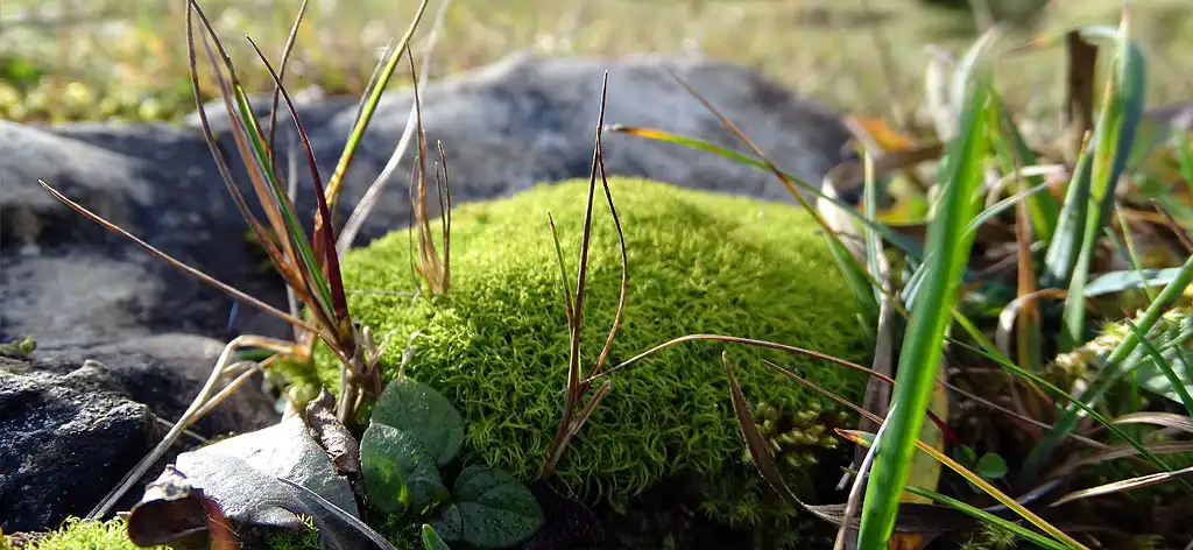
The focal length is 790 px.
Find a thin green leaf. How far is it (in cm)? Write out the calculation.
Position in the image: (1106, 169)
Edges: (1067, 348), (1128, 12)
Size in the image = sqrt((1128 - 1067)**2 + (348 - 12)**2) = 341 px
True size ~ 5.8 cm
Depth = focal length * true size / size in the image = 790 * 5.8 / 341 = 13.4 cm
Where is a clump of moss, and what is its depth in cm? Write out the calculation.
Position in the image: (661, 303)
Edges: (289, 375), (856, 322)
Size in the image = sqrt((856 - 289)**2 + (375 - 322)**2) = 569 px
True size ~ 8.8 cm
Depth = focal length * true size / size in the image = 790 * 8.8 / 569 = 12.2 cm
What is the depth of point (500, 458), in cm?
10.8
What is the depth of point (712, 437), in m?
0.111
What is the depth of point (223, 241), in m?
0.161
